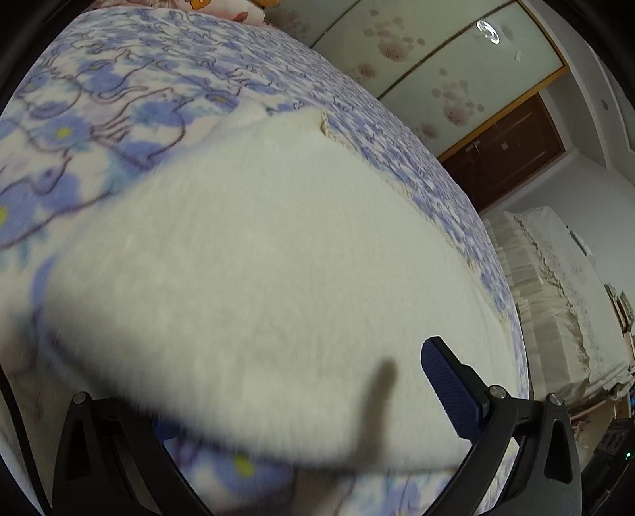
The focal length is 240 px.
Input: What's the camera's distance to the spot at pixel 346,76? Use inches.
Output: ~37 inches
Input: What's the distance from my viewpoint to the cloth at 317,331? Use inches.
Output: ~4 inches
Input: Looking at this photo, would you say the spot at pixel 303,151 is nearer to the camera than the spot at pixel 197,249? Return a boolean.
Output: False
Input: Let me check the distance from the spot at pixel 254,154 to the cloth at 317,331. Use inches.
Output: ~4 inches
